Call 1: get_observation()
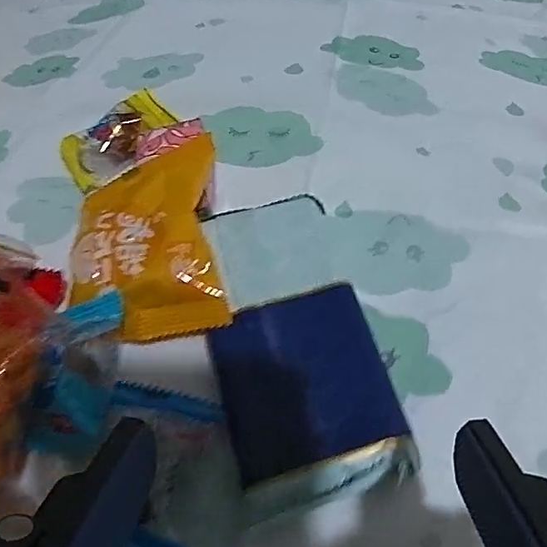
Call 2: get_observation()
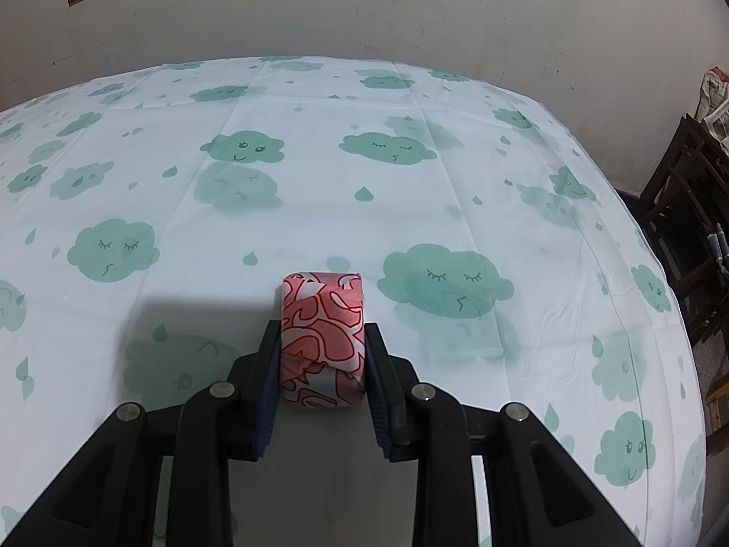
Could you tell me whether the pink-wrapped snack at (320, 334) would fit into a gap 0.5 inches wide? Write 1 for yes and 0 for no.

0

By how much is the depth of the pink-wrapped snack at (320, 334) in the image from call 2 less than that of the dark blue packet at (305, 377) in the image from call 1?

2.2 inches

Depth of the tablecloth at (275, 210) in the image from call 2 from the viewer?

approximately 7.1 inches

